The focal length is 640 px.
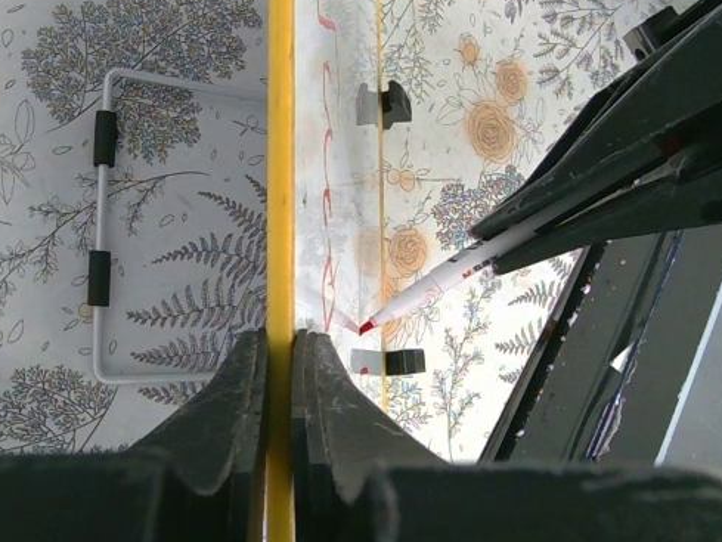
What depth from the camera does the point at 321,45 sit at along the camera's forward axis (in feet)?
0.60

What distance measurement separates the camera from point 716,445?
517 millimetres

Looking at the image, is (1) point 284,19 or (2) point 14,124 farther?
(2) point 14,124

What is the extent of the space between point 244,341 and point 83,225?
0.649ft

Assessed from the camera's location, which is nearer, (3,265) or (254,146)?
(3,265)

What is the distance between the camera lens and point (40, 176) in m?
0.28

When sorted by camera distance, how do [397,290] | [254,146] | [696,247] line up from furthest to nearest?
[696,247] → [397,290] → [254,146]

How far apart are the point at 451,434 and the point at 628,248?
0.671 feet

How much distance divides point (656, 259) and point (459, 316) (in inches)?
7.51

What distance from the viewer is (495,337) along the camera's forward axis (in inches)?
16.32

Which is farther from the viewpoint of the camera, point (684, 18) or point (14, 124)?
point (14, 124)

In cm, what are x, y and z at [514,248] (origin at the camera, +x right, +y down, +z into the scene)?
(5.5, -0.8, 23.9)

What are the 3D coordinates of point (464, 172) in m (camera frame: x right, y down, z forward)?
(0.065, -0.063, 0.413)

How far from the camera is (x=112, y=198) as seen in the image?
0.979ft

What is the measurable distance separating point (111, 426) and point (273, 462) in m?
0.20

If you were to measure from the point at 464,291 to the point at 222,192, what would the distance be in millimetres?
166

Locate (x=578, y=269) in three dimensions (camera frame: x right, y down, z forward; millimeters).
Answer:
(149, -1, 457)

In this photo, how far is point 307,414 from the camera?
0.305 ft

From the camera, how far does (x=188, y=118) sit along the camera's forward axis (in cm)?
32.1

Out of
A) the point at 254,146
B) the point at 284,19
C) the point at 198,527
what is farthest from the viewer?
the point at 254,146

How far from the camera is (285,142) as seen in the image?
13.8cm

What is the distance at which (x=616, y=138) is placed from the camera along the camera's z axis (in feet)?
0.67

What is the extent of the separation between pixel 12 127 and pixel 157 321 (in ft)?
0.37
